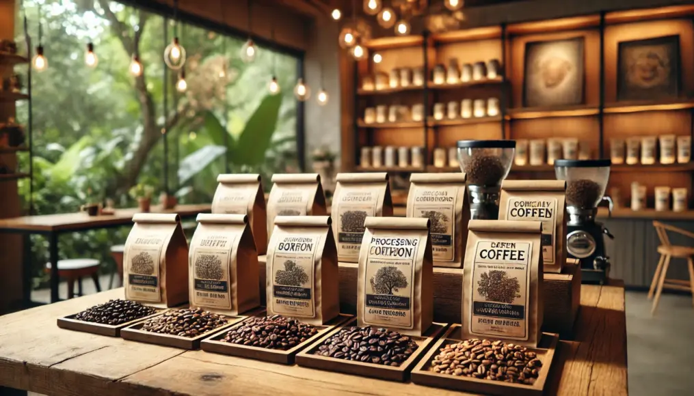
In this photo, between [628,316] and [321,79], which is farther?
[321,79]

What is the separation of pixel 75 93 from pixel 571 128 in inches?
194

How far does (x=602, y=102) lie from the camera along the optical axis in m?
5.15

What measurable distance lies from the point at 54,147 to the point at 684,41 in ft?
19.7

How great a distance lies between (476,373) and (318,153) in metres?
5.45

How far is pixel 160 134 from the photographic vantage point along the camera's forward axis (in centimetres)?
595

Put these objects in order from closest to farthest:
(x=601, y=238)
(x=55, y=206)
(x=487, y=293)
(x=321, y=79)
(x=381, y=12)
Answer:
(x=487, y=293), (x=601, y=238), (x=381, y=12), (x=55, y=206), (x=321, y=79)

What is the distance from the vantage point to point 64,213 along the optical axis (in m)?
5.04

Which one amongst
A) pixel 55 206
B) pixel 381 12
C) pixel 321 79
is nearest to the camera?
pixel 381 12

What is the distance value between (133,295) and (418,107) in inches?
192

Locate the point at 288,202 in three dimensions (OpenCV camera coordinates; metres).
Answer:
(-0.16, 0.01, 1.49)

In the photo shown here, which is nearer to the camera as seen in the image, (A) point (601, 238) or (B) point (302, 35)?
(A) point (601, 238)

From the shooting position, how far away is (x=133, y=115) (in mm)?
5930

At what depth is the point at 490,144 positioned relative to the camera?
1607mm

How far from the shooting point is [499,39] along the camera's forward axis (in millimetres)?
5812

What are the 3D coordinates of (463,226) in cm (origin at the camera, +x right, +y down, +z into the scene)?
(27, 7, 127)

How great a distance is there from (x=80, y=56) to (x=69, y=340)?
469cm

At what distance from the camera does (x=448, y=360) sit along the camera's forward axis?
37.4 inches

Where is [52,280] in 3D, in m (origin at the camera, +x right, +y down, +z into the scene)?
(-1.81, 0.51, 3.36)

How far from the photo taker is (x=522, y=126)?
5797 millimetres

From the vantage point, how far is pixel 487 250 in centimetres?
107

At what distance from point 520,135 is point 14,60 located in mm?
4669

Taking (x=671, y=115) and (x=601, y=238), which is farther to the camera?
(x=671, y=115)
